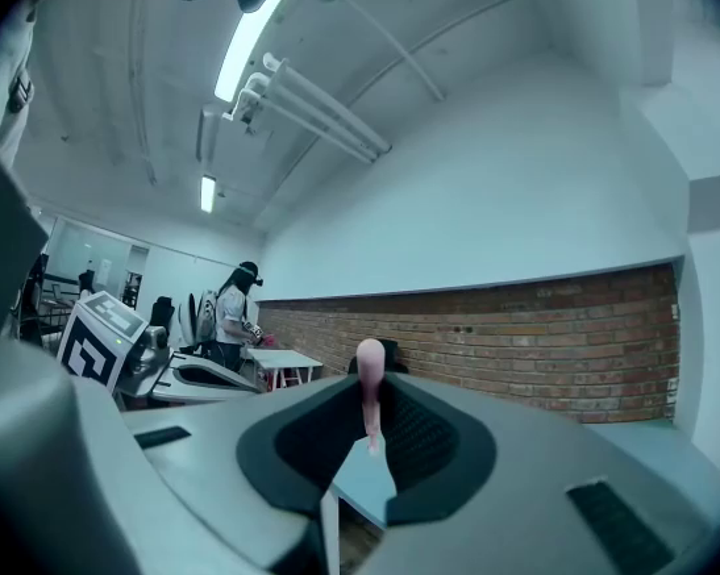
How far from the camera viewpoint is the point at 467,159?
966 mm

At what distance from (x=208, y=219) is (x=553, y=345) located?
5.336 metres

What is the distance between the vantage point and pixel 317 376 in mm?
1956

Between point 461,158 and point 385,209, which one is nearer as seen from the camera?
point 461,158

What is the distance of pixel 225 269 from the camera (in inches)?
149.55

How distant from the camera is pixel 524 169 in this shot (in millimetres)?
708

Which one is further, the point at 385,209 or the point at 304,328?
the point at 304,328

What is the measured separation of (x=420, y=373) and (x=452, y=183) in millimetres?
1191

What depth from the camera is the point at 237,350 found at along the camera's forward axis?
5.538 feet

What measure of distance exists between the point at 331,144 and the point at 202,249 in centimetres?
344.5

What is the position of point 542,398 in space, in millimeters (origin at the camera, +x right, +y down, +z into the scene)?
(810, 527, 632)

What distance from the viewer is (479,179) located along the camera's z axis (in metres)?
0.901

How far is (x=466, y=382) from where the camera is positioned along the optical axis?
930 mm

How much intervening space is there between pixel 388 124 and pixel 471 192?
52.89 inches

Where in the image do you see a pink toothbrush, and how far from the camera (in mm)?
(371,390), 103 mm

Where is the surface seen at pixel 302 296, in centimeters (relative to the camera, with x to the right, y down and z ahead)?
(-66.7, 11.0, 225.6)

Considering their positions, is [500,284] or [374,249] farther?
[374,249]

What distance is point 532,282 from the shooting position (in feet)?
2.492
